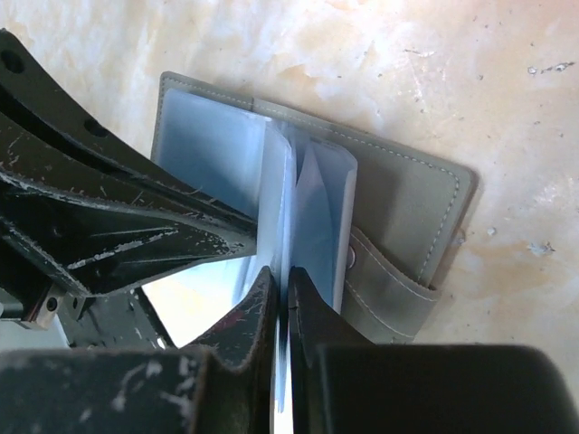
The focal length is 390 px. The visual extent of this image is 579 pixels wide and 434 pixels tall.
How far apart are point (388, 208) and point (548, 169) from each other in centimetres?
5.3

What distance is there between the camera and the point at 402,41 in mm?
141

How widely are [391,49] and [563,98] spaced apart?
0.197 ft

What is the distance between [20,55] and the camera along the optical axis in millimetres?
136

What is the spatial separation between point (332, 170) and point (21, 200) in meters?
0.115

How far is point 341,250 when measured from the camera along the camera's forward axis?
0.152m

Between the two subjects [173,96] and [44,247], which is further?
[173,96]

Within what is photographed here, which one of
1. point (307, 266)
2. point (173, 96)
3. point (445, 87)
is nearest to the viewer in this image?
point (445, 87)

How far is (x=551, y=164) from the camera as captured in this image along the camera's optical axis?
0.113m

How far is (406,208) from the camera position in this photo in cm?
14.3

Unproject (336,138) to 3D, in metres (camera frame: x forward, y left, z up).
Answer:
(0.161, -0.020, 0.032)

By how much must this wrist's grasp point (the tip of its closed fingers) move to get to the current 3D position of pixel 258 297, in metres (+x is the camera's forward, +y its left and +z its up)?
(-0.040, 0.008, -0.001)

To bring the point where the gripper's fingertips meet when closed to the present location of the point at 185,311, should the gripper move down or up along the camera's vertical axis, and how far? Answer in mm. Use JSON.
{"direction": "down", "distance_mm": 36}

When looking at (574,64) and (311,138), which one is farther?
(311,138)

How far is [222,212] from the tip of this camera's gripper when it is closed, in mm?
40

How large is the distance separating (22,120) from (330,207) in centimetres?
11.6

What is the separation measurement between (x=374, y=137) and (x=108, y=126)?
0.717 ft

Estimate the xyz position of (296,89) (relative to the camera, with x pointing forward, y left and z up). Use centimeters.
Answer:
(17.4, -0.3, 5.6)

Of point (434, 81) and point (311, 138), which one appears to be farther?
point (311, 138)

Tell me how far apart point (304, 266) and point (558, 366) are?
0.293 feet

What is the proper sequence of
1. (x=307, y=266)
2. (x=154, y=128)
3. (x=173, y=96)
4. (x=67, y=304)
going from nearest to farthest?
(x=307, y=266)
(x=173, y=96)
(x=154, y=128)
(x=67, y=304)

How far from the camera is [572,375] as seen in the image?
11.3 cm

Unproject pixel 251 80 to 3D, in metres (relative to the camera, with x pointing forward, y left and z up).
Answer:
(0.191, 0.018, 0.066)

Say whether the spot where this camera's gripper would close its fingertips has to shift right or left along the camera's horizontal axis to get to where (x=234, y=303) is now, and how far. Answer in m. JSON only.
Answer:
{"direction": "left", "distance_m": 0.029}

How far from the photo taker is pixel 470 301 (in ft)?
0.428

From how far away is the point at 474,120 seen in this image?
0.416 ft

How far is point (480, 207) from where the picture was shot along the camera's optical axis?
127 millimetres
